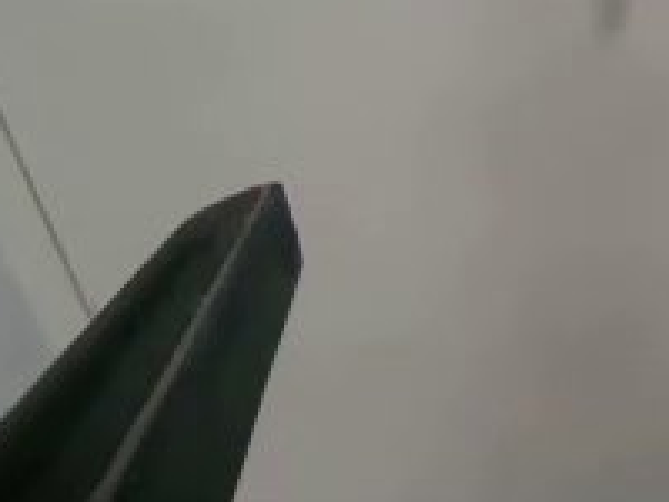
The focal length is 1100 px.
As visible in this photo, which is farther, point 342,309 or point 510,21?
point 342,309

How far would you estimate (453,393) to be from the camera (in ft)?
2.448

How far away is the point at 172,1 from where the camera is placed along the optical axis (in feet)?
1.942

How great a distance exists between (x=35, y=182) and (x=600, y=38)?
349 millimetres

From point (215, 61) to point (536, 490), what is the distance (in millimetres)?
396

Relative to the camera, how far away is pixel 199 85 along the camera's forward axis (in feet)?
2.044

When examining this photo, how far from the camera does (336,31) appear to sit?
57.9 centimetres

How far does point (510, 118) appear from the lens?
0.587 m

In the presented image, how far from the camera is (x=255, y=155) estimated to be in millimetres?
646

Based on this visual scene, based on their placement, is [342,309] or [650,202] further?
[342,309]

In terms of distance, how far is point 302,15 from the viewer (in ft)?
1.895

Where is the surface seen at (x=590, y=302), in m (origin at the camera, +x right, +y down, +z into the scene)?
(0.159, 0.032, 0.663)

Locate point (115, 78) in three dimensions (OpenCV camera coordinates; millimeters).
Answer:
(-112, -93, 633)

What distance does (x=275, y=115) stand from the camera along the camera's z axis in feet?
2.047

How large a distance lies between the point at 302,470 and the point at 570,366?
0.233 metres

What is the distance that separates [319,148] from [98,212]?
0.498 ft

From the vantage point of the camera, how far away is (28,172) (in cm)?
69.5

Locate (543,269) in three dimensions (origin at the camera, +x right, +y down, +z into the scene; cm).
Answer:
(12.7, 1.1, 65.5)

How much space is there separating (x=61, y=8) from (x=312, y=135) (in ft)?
0.460

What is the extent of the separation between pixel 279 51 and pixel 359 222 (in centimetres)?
11.7
